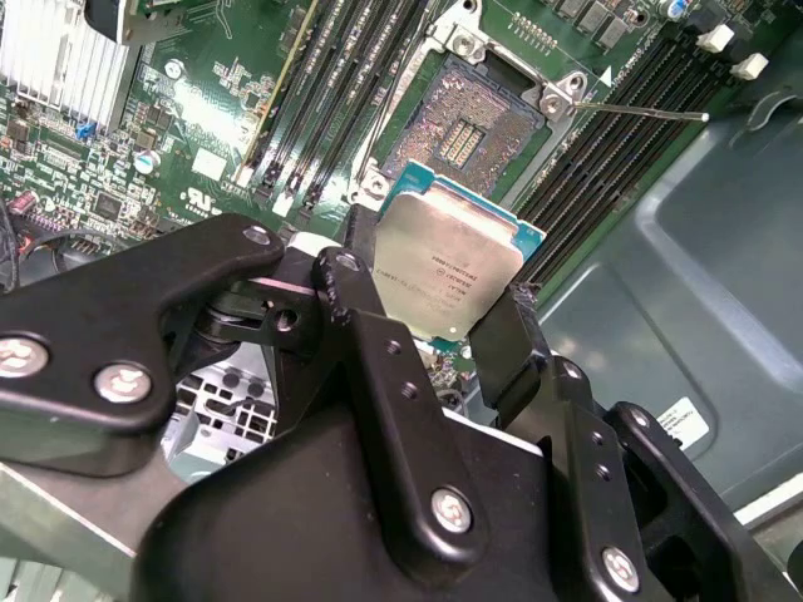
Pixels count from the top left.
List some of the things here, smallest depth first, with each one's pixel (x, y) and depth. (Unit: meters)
white plastic connector: [715, 40]; 0.186 m
white plastic connector: [749, 69]; 0.191 m
silver metal heatsink: [49, 53]; 0.195 m
black memory slot: [321, 126]; 0.219 m
black memory slot: [615, 138]; 0.223 m
black memory slot: [570, 238]; 0.251 m

